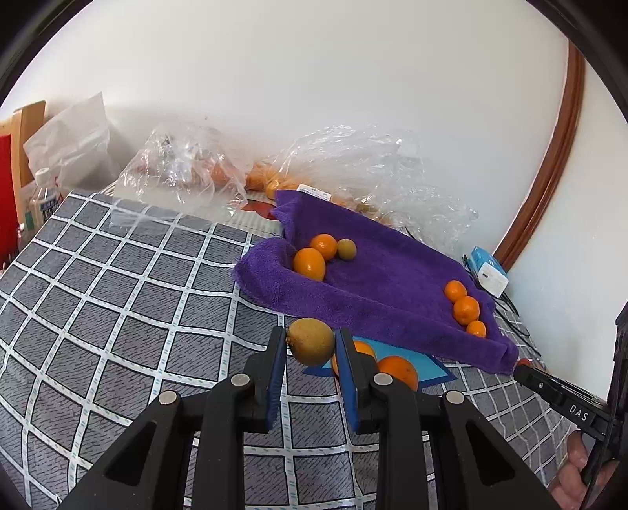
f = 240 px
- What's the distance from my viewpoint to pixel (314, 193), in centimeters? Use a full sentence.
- The camera sees pixel (314, 193) at a depth of 38.2 cm.
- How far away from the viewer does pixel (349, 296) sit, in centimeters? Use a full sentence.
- The estimated depth of pixel (349, 296) from the camera is 19.6 cm.
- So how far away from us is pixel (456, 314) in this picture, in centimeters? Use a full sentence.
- Looking through the camera, pixel (456, 314) is about 28.8 cm away.
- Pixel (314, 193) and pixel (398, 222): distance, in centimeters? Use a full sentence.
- Measured in 3D, the distance from pixel (314, 193) to pixel (398, 222) is 15.7 cm.
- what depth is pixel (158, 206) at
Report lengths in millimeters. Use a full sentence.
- In camera coordinates, pixel (158, 206) has a depth of 228 mm.
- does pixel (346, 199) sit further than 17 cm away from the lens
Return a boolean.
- true
